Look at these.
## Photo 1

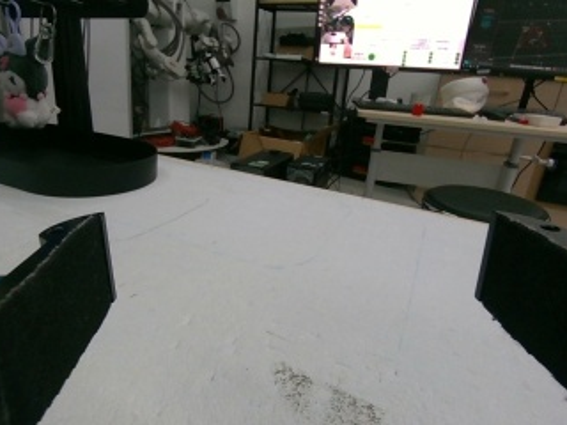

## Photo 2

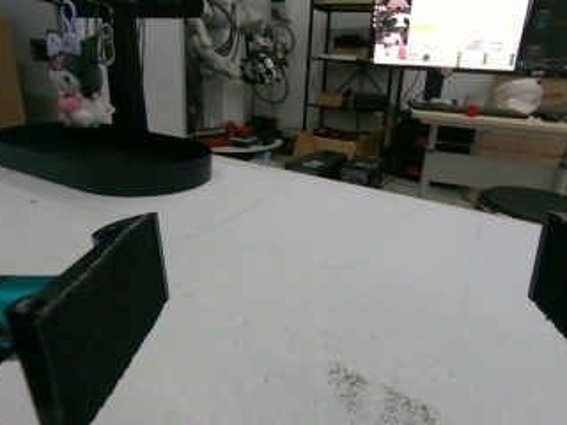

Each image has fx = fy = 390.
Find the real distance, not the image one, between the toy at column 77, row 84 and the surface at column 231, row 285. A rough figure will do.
41 centimeters.
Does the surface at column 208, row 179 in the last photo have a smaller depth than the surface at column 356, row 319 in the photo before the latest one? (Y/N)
N.
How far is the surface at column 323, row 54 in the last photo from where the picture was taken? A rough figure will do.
319 centimeters.
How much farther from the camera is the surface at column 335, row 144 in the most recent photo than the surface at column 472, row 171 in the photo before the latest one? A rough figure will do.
81 centimeters.
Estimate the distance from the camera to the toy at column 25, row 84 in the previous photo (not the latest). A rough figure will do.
47 centimeters.
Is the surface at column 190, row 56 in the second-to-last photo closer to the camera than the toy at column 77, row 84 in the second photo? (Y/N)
N.
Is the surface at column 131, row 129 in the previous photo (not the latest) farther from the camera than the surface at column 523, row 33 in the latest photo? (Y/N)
Y.
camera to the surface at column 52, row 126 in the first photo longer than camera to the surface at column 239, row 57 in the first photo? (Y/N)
N.
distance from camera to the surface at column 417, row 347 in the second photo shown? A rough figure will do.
19 centimeters.
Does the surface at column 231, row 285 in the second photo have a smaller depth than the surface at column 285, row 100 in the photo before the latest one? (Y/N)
Y.
